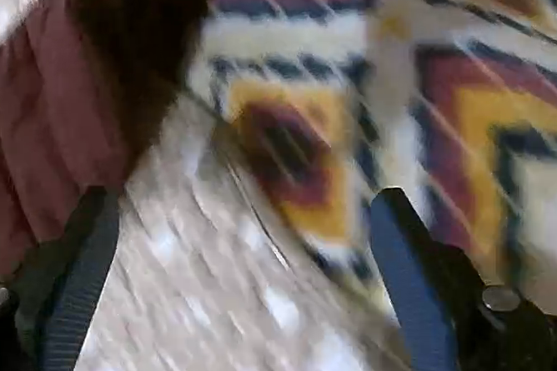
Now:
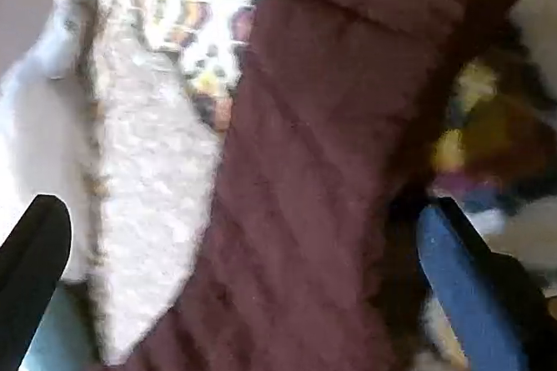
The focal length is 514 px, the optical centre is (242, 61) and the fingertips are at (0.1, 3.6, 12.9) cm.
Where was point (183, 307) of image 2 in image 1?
out of view
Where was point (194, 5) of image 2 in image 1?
out of view
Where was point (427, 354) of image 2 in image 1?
[188, 105]
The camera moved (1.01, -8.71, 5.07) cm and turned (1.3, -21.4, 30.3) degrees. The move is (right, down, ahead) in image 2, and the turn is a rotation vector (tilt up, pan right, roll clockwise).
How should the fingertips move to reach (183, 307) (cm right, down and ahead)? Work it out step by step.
Same point in image 1: out of view, so can't triangulate
Depth by eye ≈ 25.0 cm
Right of the camera ≈ -3.2 cm
Down from the camera ≈ 13.1 cm
Offset = (right, down, depth) - fingertips = (-3.2, 13.1, 25.0) - (0.1, 3.6, 12.9) = (-3.3, 9.5, 12.1) cm
Would closing now pinch that exact spot? no
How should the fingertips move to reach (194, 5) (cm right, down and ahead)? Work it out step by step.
Same point in image 1: out of view, so can't triangulate
Depth by eye ≈ 36.4 cm
Right of the camera = (x - centre x) * depth / focal length = (194 - 242) * 36.4 / 514 = -3.4 cm
Down from the camera = (y - centre y) * depth / focal length = (5 - 61) * 36.4 / 514 = -4.0 cm
Offset = (right, down, depth) - fingertips = (-3.4, -4.0, 36.4) - (0.1, 3.6, 12.9) = (-3.5, -7.6, 23.5) cm
Would closing now pinch that exact spot? no
